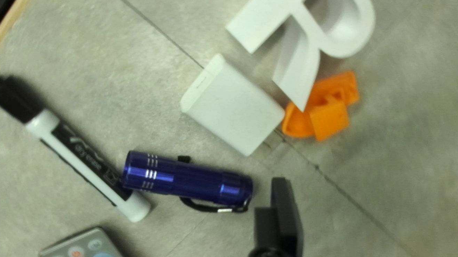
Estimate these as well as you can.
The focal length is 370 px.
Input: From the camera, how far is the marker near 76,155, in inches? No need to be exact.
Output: ~9in
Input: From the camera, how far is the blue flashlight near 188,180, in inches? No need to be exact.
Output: ~10in
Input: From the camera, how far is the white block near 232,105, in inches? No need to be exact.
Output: ~9in
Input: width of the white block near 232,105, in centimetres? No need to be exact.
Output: ~4cm
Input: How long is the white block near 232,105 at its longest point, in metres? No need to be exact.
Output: ~0.06m
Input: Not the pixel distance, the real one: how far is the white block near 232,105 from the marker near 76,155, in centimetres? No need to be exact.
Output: ~10cm
